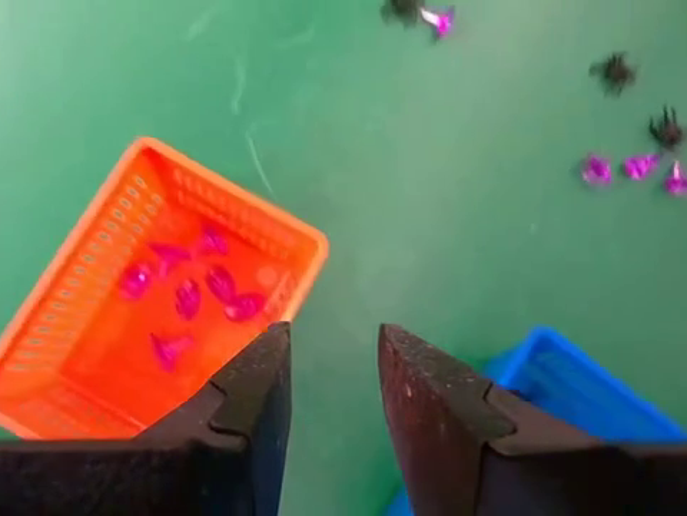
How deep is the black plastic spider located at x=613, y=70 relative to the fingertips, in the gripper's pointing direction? 9.8 inches.
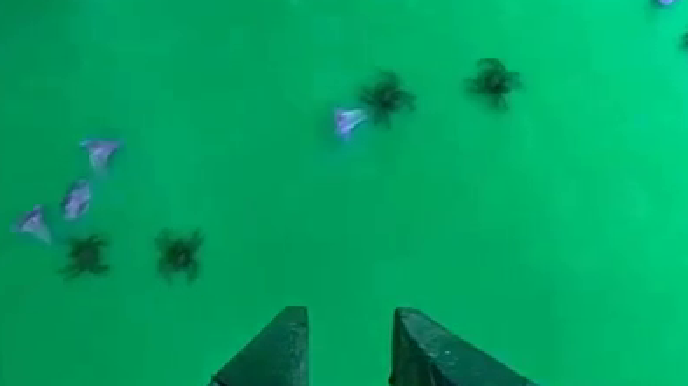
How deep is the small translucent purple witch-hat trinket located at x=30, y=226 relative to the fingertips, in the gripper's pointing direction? 8.5 inches.
